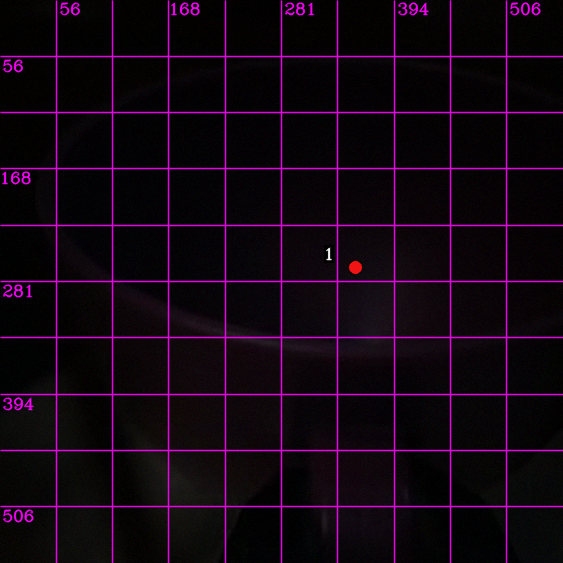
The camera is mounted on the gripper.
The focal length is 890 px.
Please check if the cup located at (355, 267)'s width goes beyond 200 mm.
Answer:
No.
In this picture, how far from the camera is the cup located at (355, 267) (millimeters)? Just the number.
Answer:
177
